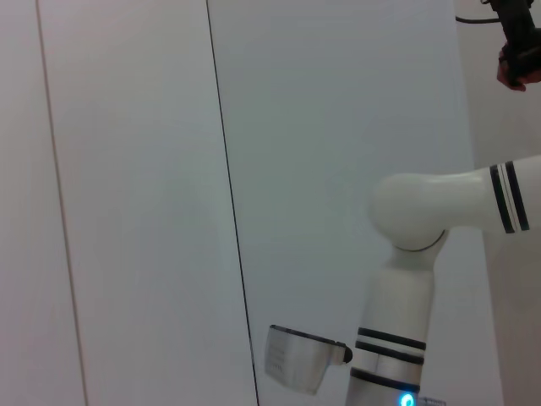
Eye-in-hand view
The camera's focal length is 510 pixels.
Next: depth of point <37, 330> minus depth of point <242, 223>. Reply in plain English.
Depth difference is -0.435 meters.
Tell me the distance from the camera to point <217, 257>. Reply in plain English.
0.788 meters, roughly.
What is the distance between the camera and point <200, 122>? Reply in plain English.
Its depth is about 0.790 meters.
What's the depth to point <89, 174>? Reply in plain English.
About 0.524 meters.
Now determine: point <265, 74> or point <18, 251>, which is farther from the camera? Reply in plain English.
It would be point <265, 74>.
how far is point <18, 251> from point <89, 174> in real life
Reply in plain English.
Just about 0.121 meters.
